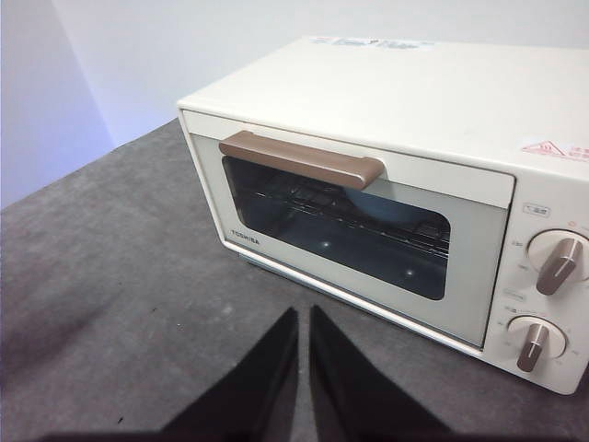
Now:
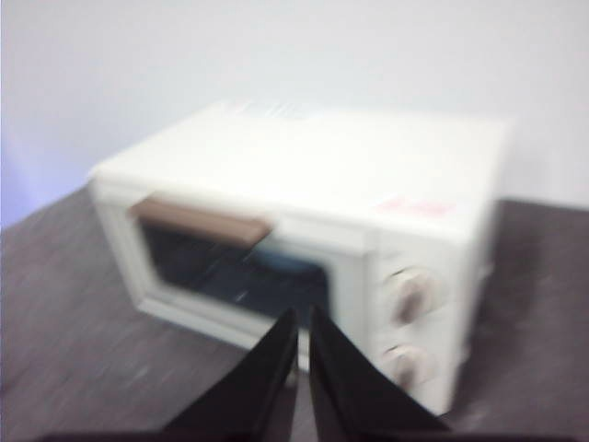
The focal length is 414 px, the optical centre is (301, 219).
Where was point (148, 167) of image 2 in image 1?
[241, 95]
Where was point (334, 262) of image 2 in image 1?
[458, 213]
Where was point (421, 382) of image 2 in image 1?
[546, 356]
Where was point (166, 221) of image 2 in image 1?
[262, 156]
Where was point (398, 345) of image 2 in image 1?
[527, 314]
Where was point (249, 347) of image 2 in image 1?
[337, 296]
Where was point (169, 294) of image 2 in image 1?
[255, 234]
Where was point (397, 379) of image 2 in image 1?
[516, 350]
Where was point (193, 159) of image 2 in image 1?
[290, 88]
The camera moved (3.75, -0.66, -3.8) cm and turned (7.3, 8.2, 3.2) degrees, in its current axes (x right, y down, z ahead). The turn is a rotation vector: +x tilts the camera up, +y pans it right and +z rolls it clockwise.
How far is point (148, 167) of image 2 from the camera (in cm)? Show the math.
Match in image 1: (241, 95)
Lens distortion: small
Corrected for the turn = (241, 95) rotated by (-7.3, -8.2, -3.2) degrees = (176, 153)
Parallax in x = 176 - 148 = 28 px
Pixels from centre = 176 - 301 = -125 px
Depth = (focal length × move right - pixels from centre × move ahead) / parallax = (414 × 3.75 - (-125) × (-3.8)) / 28 = (1552.5 - 475) / 28 = 1077.5 / 28 = 38.5 cm
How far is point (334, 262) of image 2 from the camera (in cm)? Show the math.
Match in image 1: (458, 213)
Lens distortion: small
Corrected for the turn = (458, 213) rotated by (-7.3, -8.2, -3.2) degrees = (395, 258)
Parallax in x = 395 - 334 = 61 px
Pixels from centre = 395 - 301 = 94 px
Depth = (focal length × move right - pixels from centre × move ahead) / parallax = (414 × 3.75 - 94 × (-3.8)) / 61 = (1552.5 - (-357.2)) / 61 = 1909.7 / 61 = 31.3 cm
